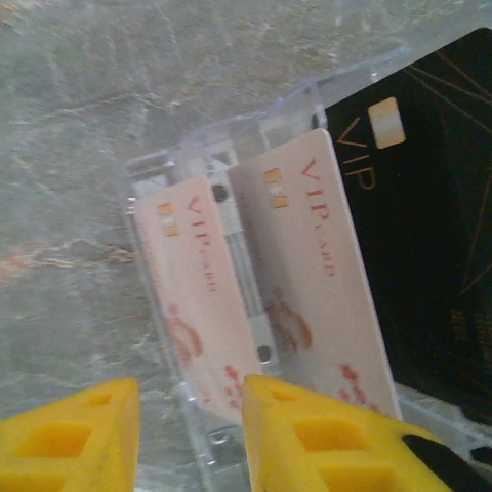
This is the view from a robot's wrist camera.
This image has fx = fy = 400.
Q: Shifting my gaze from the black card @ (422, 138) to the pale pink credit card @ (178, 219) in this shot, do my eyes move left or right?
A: left
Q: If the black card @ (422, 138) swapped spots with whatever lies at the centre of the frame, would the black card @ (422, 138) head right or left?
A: left
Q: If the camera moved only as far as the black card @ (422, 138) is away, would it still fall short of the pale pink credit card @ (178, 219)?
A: yes
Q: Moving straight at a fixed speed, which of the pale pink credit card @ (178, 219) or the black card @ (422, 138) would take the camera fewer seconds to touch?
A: the black card
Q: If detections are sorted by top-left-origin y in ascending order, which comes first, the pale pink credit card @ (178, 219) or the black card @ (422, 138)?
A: the black card
